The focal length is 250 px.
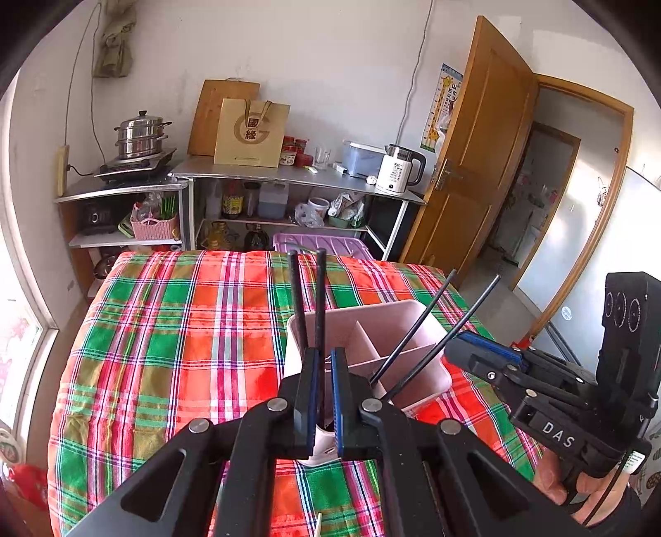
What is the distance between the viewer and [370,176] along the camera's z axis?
46.18 inches

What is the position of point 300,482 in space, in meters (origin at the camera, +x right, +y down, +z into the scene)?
(-0.027, 0.196, 0.202)

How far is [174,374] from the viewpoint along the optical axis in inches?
10.20

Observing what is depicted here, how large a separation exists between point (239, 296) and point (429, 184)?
1177 mm

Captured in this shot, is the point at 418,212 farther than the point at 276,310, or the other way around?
the point at 418,212

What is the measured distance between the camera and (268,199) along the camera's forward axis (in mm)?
1285

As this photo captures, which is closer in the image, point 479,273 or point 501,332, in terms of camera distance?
point 501,332

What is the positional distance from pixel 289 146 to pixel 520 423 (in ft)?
4.62

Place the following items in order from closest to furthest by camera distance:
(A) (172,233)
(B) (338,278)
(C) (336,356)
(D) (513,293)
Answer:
(C) (336,356), (B) (338,278), (A) (172,233), (D) (513,293)

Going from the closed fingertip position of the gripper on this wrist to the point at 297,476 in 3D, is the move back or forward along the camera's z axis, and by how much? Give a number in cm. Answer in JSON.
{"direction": "forward", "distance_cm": 7.7}

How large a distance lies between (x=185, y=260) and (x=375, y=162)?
1.12 metres

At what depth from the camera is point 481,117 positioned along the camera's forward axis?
0.94m

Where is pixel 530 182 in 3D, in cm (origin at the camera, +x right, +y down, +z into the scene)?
(283.0, -149.5, 246.3)

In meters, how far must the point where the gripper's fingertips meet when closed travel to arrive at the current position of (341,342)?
0.12

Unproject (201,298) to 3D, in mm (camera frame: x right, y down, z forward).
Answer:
(-201, 15, 370)

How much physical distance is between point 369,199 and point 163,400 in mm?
1516

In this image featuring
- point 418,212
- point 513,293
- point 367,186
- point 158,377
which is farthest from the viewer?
point 513,293

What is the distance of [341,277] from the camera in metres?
0.50

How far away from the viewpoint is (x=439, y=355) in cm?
23.4

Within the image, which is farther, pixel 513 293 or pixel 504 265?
pixel 504 265

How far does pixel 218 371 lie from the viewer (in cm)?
28.2

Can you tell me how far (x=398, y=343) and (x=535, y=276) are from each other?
2836mm

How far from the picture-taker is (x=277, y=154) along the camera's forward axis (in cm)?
104.5

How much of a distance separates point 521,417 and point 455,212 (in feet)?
4.94

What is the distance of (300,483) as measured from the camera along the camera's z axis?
0.20 meters

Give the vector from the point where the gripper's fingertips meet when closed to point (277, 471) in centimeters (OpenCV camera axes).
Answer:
(-5.0, 14.9, 7.5)

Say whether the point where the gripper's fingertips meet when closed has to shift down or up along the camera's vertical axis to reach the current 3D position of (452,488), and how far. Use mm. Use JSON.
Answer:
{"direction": "down", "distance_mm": 17}
